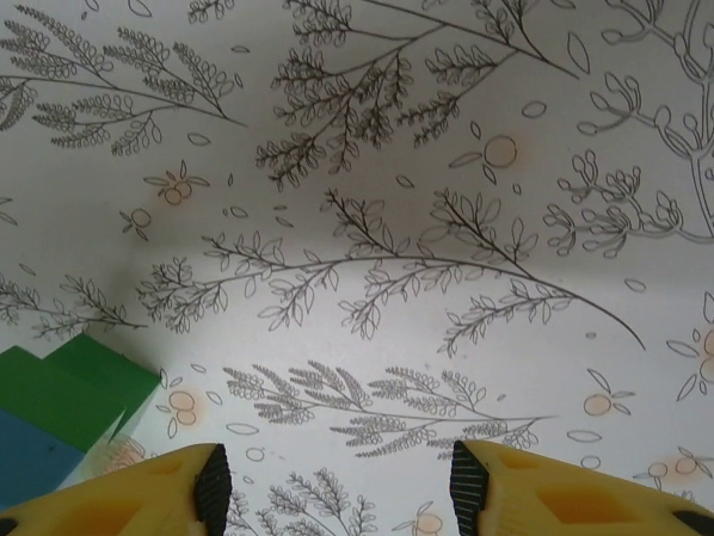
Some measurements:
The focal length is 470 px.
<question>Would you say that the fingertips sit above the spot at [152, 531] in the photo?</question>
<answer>yes</answer>
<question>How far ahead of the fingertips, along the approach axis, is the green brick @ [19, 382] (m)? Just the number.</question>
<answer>0.033</answer>
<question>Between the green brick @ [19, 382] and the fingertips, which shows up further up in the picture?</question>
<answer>the green brick @ [19, 382]</answer>
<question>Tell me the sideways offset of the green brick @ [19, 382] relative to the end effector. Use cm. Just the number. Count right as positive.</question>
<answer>-8.6</answer>
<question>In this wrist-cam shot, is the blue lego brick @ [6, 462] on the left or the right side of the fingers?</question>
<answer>left</answer>
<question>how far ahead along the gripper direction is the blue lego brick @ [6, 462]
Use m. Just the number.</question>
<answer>0.012</answer>
